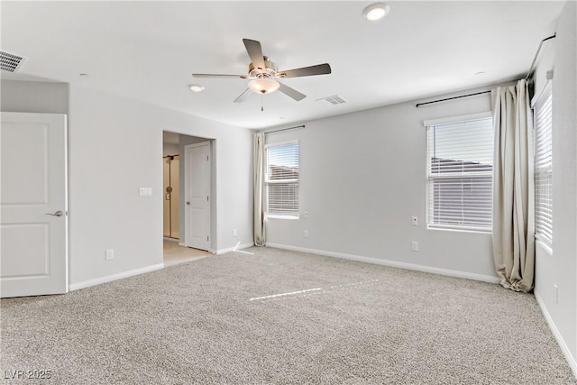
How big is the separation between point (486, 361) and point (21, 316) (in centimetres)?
395

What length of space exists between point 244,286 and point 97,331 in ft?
5.12

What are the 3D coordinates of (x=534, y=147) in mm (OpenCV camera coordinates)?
(2786, -511, 3236)

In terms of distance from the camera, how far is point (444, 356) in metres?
2.02

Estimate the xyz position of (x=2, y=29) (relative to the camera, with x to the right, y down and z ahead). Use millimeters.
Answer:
(-2265, -1291, 2258)

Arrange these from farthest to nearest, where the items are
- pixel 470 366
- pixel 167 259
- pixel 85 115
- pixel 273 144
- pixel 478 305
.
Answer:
pixel 273 144 > pixel 167 259 > pixel 85 115 > pixel 478 305 > pixel 470 366

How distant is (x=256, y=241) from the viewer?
601 centimetres

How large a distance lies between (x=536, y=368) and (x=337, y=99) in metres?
3.48

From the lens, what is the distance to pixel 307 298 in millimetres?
3119

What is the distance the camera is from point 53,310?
281 centimetres

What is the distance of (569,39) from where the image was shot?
1.94m

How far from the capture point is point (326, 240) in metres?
5.14

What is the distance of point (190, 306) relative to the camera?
292 centimetres

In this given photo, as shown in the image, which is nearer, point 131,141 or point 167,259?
point 131,141

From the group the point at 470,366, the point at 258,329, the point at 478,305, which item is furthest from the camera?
the point at 478,305

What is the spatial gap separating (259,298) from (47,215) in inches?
103

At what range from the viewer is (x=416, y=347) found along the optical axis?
7.01 feet

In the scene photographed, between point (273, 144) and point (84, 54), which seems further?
point (273, 144)

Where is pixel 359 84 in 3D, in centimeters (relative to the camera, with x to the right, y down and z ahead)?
(88, -134, 354)

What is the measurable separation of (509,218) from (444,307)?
1.43 metres

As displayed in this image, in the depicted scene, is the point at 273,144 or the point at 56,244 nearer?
the point at 56,244

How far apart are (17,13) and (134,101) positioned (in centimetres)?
200

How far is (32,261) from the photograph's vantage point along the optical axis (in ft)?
10.6
